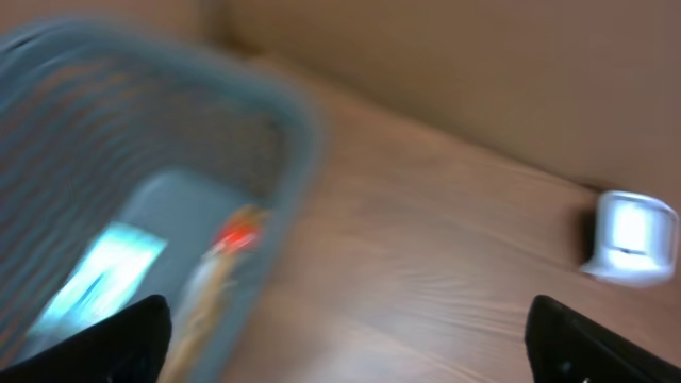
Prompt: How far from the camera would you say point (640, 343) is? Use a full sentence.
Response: From the look of it, point (640, 343) is 52.7 cm from the camera.

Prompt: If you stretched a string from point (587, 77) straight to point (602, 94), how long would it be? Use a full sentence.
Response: Point (602, 94) lies at a distance from point (587, 77) of about 3.6 cm.

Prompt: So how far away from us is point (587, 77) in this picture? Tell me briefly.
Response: The distance from the camera to point (587, 77) is 46.8 cm.

